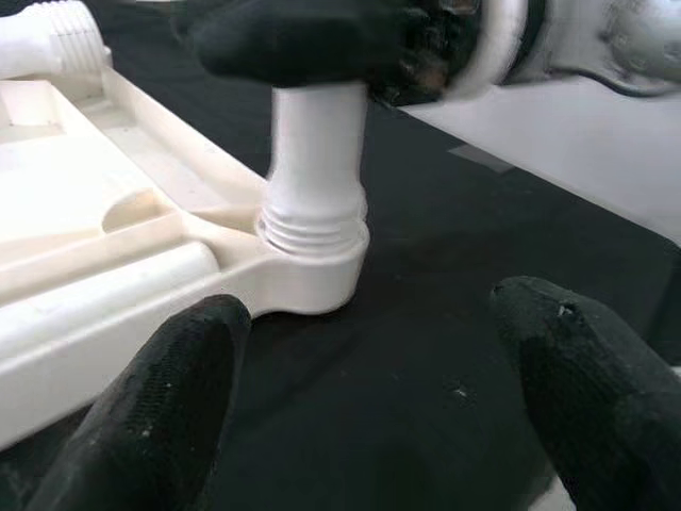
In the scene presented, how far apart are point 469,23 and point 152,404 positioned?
16.2cm

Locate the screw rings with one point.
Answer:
(312,223)

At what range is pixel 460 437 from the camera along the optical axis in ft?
0.622

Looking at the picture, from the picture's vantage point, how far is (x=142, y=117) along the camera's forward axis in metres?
0.355

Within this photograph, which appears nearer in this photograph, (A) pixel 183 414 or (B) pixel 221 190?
(A) pixel 183 414

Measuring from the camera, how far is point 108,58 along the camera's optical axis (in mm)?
353

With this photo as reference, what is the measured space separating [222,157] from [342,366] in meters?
0.157

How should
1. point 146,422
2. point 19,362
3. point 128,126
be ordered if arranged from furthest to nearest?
point 128,126, point 19,362, point 146,422

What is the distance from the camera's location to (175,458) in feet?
0.205

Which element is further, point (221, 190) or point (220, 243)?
point (221, 190)

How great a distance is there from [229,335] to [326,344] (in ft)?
0.449

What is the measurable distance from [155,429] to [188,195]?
0.255 metres

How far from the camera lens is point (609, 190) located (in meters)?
0.373

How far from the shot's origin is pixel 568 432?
0.071 m

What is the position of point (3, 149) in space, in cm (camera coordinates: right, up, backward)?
(-24.7, 7.6, -31.1)

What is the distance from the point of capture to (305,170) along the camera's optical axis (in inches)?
7.39

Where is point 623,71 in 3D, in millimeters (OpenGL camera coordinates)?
(120, 79, -184)

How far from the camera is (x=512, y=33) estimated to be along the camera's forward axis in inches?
6.47
